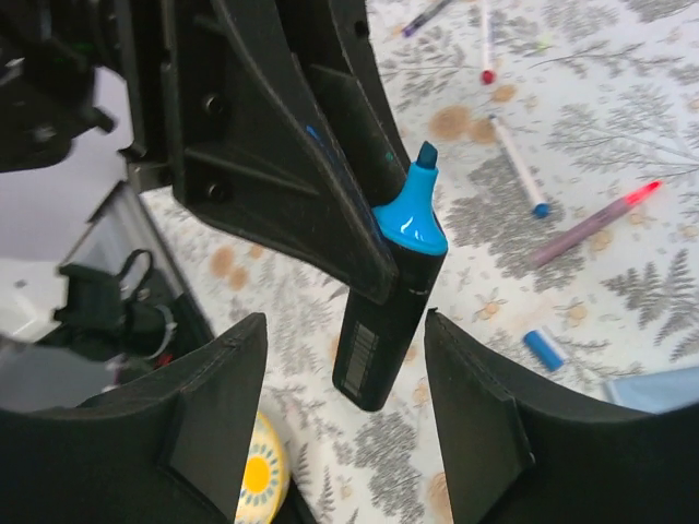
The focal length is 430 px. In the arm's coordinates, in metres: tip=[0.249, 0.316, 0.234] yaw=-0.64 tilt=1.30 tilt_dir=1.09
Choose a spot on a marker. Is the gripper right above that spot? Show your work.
Marker: at (627, 202)
Where the gripper would land: (345, 321)
Gap right in the image ≈ 0.115 m
Gap up in the image ≈ 0.120 m
Image right, in the arm's axes = (cos(yaw), sin(yaw)) = (cos(-0.64), sin(-0.64)) = (0.802, -0.597)
Image up, in the arm's axes = (-sin(yaw), cos(yaw)) = (0.597, 0.802)
Move = gap right × image right + gap up × image up = 0.115 × (0.802, -0.597) + 0.120 × (0.597, 0.802) = (0.164, 0.028) m
Goal = tip + move = (0.249, 0.316) + (0.164, 0.028) = (0.413, 0.344) m
Length of the move = √(0.164² + 0.028²) = 0.166 m
Lined up (within 0.02 m)? 0.166 ≥ 0.02, so no
